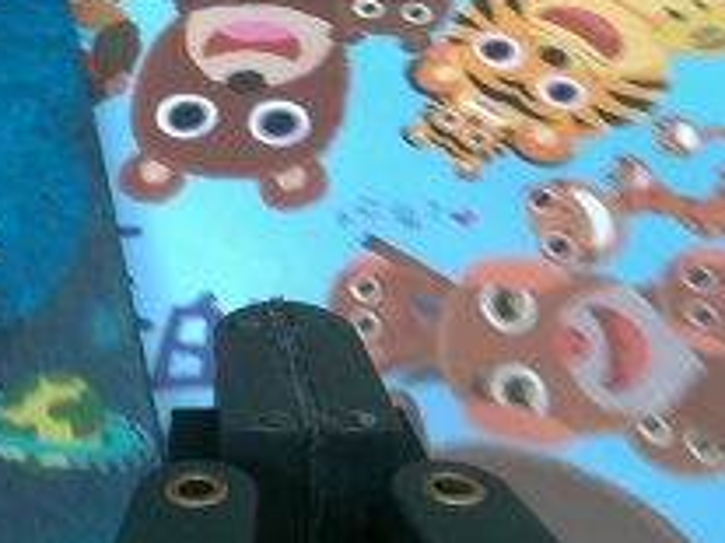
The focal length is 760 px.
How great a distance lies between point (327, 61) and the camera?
0.517 feet

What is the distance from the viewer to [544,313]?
0.431 feet

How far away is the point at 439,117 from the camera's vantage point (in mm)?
152

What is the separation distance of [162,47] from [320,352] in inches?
3.80

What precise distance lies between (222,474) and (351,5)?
12.3 centimetres

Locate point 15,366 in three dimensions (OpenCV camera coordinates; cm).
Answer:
(-5.4, 1.5, 11.0)

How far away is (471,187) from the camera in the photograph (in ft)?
0.471

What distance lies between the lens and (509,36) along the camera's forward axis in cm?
16.3

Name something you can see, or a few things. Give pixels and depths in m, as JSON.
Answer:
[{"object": "animal book", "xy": [527, 166], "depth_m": 0.147}]

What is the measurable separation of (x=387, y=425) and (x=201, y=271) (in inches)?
2.55

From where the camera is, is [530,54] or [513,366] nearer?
[513,366]

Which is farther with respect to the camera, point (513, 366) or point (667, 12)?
point (667, 12)

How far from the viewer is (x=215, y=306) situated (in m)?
0.127

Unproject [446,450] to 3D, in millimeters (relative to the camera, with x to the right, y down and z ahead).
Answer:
(12, 27, 118)

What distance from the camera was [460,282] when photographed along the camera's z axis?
0.133m

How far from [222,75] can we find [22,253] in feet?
0.188

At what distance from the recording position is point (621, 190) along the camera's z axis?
14.5cm

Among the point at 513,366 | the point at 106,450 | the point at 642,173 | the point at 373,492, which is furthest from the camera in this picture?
the point at 642,173
